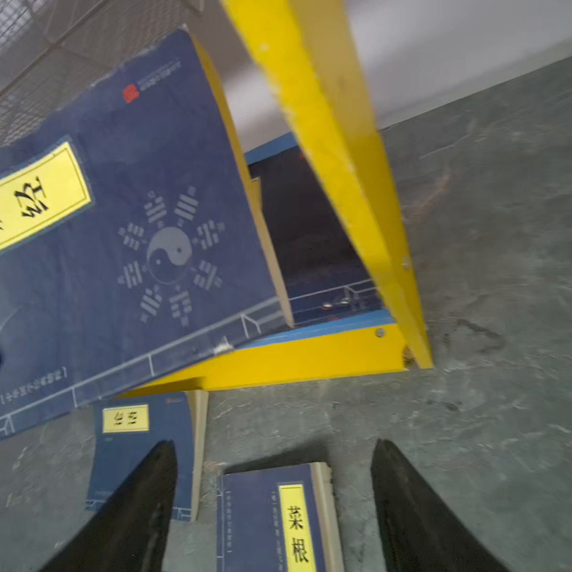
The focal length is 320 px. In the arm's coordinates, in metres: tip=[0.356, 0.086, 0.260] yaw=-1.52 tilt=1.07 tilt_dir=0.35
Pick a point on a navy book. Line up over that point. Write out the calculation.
Navy book: at (88, 249)
Spot straight below the gripper: (406, 474)
Gap right in the image ~ -0.095 m
Gap up in the image ~ 0.089 m
Image right, in the arm's axes = (cos(yaw), sin(yaw)) = (cos(-1.52), sin(-1.52)) = (0.051, -0.999)
Image up, in the arm's axes = (-sin(yaw), cos(yaw)) = (0.999, 0.051)
Move = gap right * image right + gap up * image up = -0.095 * (0.051, -0.999) + 0.089 * (0.999, 0.051) = (0.084, 0.099) m
New position = tip + move = (0.356, 0.086) + (0.084, 0.099) = (0.440, 0.185) m
Distance to move = sqrt(0.084**2 + 0.099**2) = 0.130 m
Lined up already (within 0.02 m)? 0.130 >= 0.02, so no
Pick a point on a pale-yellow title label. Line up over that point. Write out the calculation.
Pale-yellow title label: at (123, 420)
Spot straight below the gripper: (406, 474)
Gap right in the image ~ -0.355 m
Gap up in the image ~ 0.059 m
Image right, in the arm's axes = (cos(yaw), sin(yaw)) = (cos(-1.52), sin(-1.52)) = (0.051, -0.999)
Image up, in the arm's axes = (-sin(yaw), cos(yaw)) = (0.999, 0.051)
Move = gap right * image right + gap up * image up = -0.355 * (0.051, -0.999) + 0.059 * (0.999, 0.051) = (0.041, 0.358) m
New position = tip + move = (0.356, 0.086) + (0.041, 0.358) = (0.397, 0.444) m
Distance to move = sqrt(0.041**2 + 0.358**2) = 0.360 m
Lined up already (within 0.02 m)? 0.360 >= 0.02, so no
